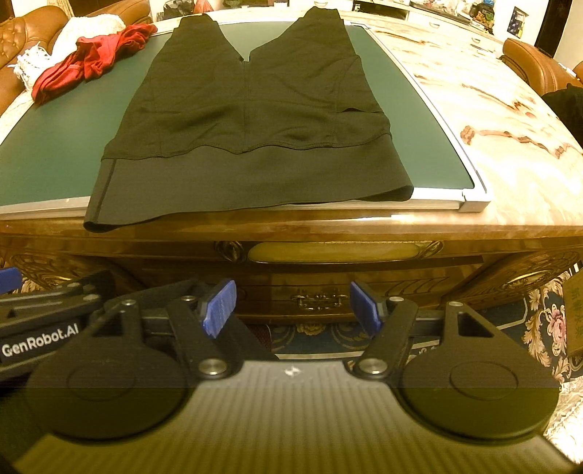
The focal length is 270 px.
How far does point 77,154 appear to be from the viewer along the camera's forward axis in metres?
0.255

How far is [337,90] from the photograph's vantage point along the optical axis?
0.308 meters

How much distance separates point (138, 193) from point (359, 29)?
60.8 centimetres

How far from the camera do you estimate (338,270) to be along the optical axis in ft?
1.076

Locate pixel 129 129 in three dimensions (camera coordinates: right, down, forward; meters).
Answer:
(-0.196, -0.112, 0.264)

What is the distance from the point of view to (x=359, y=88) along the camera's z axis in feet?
1.043

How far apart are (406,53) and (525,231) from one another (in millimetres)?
445

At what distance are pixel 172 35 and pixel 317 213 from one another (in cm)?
58.5

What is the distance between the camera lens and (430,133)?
0.923ft

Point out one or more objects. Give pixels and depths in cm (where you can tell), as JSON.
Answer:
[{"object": "brass drawer handle", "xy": [318, 301]}, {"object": "marble-topped table", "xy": [492, 120], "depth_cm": 34.5}]

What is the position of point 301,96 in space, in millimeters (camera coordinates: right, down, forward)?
(9, -149, 294)

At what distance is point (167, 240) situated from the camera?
255mm

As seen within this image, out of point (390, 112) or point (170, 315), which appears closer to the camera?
point (170, 315)

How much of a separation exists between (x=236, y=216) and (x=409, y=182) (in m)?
0.146

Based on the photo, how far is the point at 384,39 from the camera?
51.3cm

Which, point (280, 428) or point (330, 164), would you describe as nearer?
point (280, 428)

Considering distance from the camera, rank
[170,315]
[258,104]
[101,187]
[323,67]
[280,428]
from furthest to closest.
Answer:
[323,67]
[258,104]
[101,187]
[170,315]
[280,428]

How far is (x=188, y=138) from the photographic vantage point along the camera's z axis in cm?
24.8
